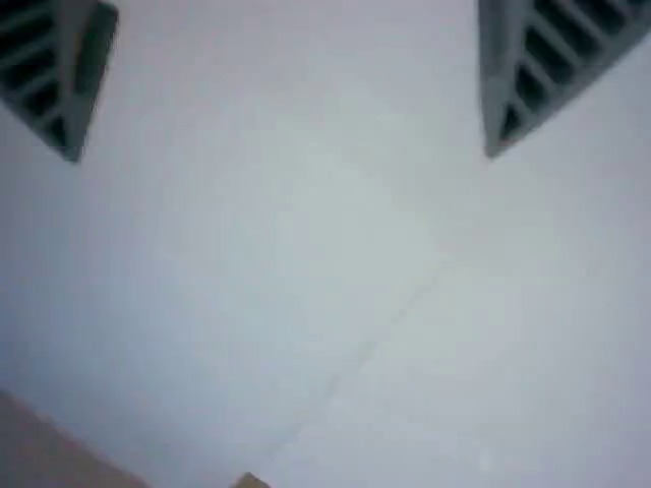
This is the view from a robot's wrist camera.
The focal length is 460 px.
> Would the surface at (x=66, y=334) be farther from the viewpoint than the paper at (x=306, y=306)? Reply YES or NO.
NO.
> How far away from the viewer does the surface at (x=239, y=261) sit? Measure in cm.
18.5
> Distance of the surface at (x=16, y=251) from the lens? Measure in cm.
16.5
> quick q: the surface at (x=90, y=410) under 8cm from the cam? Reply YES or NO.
NO.
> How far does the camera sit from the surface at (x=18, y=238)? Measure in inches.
6.6
